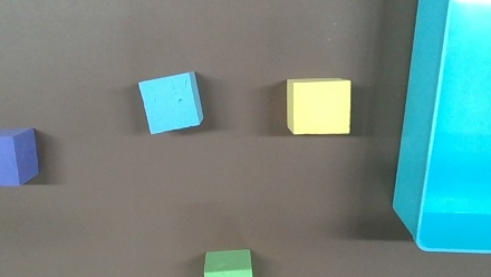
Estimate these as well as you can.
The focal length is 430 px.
Operator: Is the light-blue block near (x=171, y=98) neither left of the centre nor in the exact middle of the photo?
[1] yes
[2] no
Robot: 2
Operator: Moving the light-blue block near (x=171, y=98) which way, left or right, would make it more off-centre in the picture?
[1] left
[2] right
Robot: 1
